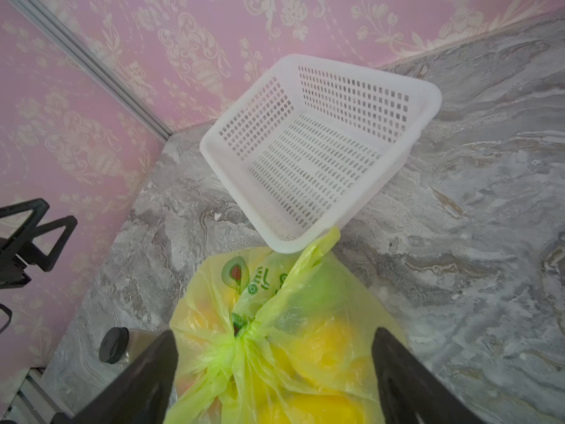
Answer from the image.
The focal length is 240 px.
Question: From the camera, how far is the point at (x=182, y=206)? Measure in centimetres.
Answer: around 59.2 centimetres

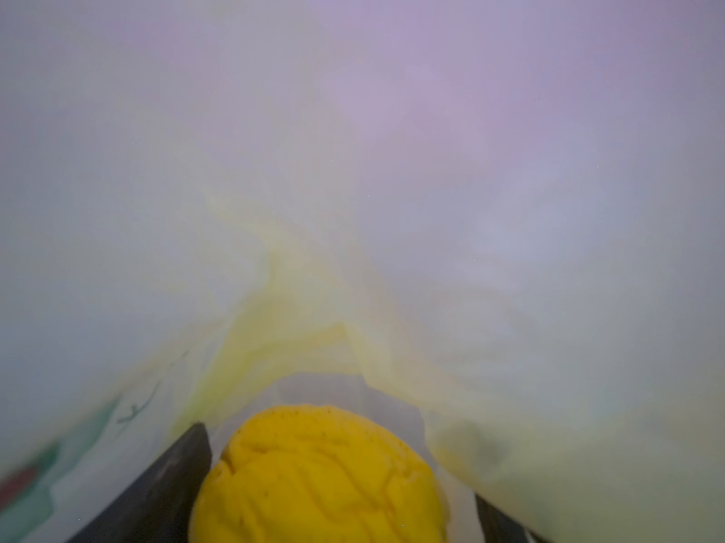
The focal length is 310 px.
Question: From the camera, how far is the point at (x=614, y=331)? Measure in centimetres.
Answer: around 23.7 centimetres

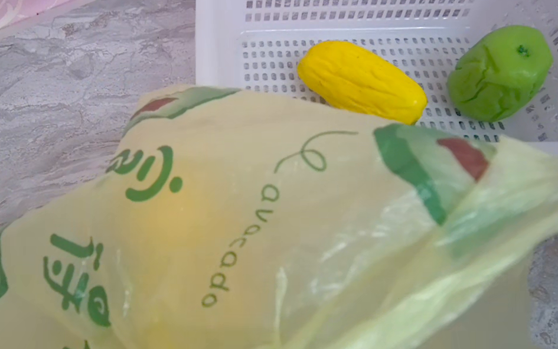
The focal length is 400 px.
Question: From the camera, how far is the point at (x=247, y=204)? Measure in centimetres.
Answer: around 9.8 centimetres

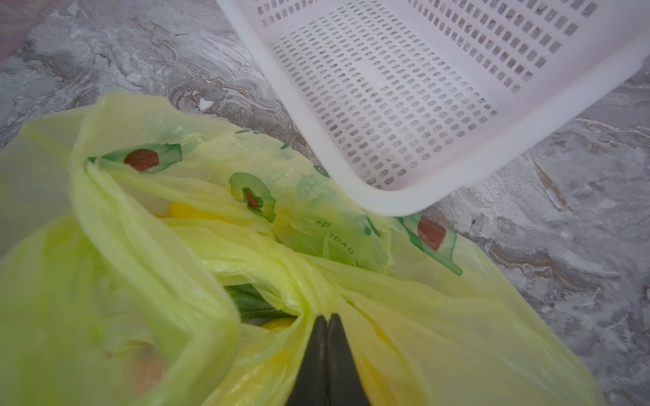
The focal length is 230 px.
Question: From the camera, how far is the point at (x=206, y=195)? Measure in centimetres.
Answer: around 13.4 centimetres

